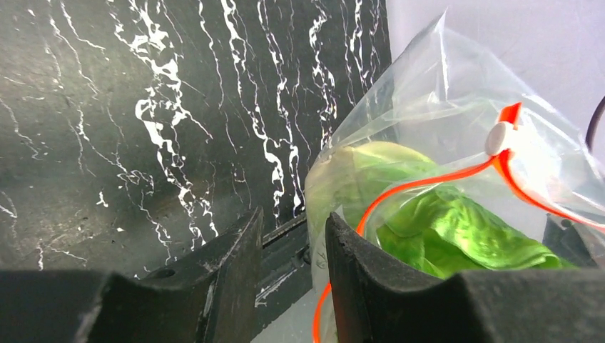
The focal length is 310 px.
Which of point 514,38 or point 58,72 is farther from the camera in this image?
point 514,38

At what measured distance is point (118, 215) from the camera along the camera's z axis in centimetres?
30.6

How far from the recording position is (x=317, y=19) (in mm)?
486

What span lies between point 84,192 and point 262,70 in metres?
0.257

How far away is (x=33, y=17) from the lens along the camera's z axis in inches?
9.78

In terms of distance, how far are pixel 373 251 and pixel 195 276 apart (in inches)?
1.99

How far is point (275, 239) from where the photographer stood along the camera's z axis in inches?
18.11

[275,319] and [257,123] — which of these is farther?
[275,319]

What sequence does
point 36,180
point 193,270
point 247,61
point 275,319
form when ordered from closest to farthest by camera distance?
point 193,270 < point 36,180 < point 247,61 < point 275,319

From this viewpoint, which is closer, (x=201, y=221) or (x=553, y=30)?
(x=201, y=221)

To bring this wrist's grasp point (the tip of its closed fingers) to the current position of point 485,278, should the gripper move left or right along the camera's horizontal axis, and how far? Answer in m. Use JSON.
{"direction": "right", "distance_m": 0.022}

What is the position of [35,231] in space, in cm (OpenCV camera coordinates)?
(-22.3, 4.8, 26.0)

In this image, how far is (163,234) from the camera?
0.340m

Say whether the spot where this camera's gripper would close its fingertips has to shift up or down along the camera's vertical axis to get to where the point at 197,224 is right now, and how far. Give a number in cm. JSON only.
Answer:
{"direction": "down", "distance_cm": 4.1}

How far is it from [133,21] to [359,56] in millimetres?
397

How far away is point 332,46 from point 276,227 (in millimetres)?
311

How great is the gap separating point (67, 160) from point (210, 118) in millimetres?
151

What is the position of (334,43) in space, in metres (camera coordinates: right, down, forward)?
(0.064, -0.221, 0.522)

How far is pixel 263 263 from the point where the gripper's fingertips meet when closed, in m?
0.323

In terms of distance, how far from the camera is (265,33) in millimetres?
416

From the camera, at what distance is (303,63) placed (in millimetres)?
471

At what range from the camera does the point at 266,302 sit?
0.455 m

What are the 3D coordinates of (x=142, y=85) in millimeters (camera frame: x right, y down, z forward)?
(-157, -90, 312)

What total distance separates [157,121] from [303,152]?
0.228 metres

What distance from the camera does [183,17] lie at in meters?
0.336

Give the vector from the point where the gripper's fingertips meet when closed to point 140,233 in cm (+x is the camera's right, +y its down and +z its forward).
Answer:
(-16.2, 4.3, 17.3)

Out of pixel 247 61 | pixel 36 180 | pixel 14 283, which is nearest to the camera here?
pixel 14 283
